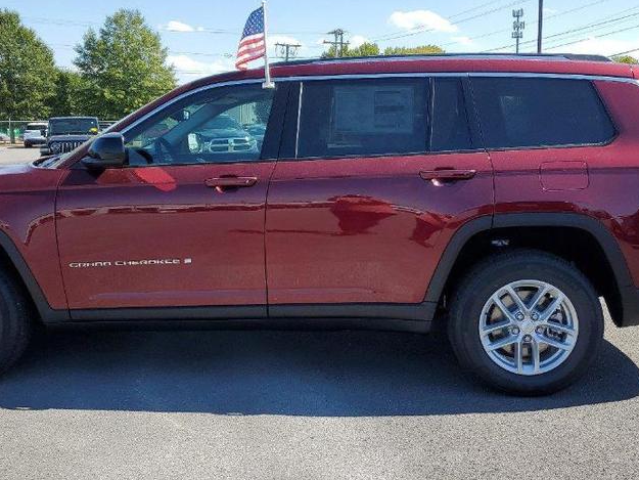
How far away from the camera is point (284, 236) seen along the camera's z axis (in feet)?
12.9

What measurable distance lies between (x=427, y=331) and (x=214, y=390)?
4.14 feet

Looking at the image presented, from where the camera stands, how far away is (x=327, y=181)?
3.93 metres

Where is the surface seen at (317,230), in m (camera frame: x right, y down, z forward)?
(-0.01, -0.05, 3.93)

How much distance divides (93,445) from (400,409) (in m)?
1.57

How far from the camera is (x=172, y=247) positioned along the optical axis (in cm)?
398

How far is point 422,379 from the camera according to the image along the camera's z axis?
4328 mm

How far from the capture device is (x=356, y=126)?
13.3ft

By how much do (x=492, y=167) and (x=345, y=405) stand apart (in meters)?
1.52

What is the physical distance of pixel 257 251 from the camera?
3971mm

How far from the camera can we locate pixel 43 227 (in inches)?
158

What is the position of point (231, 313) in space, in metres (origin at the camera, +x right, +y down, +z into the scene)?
(-0.50, 0.41, 4.06)

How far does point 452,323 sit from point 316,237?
0.90 metres

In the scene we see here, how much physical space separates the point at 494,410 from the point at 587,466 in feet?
2.27

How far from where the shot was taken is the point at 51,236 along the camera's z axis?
13.1 feet

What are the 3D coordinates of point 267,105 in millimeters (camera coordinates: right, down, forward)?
(-302, -775, 4106)

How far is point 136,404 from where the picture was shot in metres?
3.91

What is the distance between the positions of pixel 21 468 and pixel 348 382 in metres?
1.84
